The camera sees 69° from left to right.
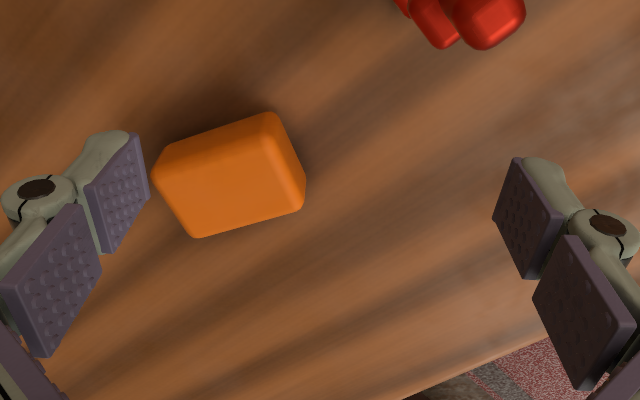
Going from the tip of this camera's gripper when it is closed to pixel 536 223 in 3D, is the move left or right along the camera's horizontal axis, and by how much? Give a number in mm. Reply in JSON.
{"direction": "right", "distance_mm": 53}

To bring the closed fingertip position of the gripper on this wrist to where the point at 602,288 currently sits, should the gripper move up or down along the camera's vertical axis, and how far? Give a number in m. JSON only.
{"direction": "down", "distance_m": 0.025}

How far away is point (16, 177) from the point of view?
0.700 ft

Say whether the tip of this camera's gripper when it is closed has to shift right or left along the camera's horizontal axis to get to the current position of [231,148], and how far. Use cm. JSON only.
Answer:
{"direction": "left", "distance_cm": 3.4}

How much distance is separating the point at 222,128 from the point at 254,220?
0.04m

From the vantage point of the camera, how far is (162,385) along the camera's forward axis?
31.0 cm

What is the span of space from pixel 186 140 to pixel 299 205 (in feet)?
0.18

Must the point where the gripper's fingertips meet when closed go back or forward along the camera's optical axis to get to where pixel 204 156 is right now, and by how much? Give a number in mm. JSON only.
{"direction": "forward", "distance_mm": 36}

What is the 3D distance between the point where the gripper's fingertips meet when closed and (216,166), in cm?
5.4

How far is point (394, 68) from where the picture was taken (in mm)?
178

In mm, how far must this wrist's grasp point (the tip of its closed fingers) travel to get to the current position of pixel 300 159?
65

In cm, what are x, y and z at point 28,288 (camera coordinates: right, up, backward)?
(-5.4, -1.7, -8.7)

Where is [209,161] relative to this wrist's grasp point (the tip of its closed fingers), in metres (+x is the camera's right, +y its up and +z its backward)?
(-0.043, 0.007, -0.035)

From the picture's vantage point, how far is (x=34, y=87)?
18.7 cm

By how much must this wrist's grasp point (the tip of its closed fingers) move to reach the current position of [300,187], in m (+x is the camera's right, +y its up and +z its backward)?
(-0.009, -0.002, -0.049)

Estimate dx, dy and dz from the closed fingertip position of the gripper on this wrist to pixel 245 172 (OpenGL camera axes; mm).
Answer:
(-29, 3, -37)

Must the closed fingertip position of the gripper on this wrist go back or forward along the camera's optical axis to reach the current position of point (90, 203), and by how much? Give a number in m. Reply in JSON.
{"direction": "back", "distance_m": 0.027}

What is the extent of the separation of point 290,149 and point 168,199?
0.05 m

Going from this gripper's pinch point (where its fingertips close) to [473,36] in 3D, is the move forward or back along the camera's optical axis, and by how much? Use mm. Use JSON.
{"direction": "back", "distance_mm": 55}

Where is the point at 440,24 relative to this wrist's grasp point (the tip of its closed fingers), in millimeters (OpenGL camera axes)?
(25, 30, 40)
